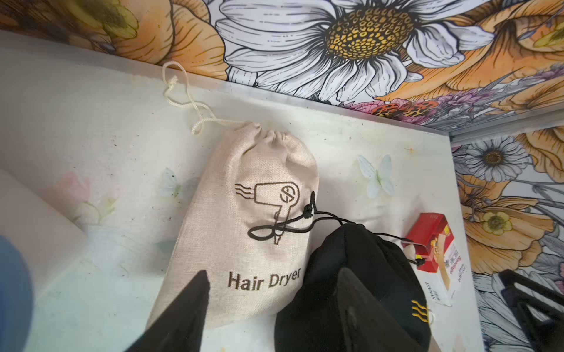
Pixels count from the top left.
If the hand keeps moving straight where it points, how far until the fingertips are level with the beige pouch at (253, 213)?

Something like 9.6 centimetres.

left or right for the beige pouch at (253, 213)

Left, I think.

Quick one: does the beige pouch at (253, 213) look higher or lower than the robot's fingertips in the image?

In the image, the beige pouch at (253, 213) appears higher than the robot's fingertips.

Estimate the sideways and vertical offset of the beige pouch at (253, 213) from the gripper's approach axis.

It's 2.3 centimetres to the left and 3.8 centimetres down.

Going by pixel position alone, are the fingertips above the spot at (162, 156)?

No.

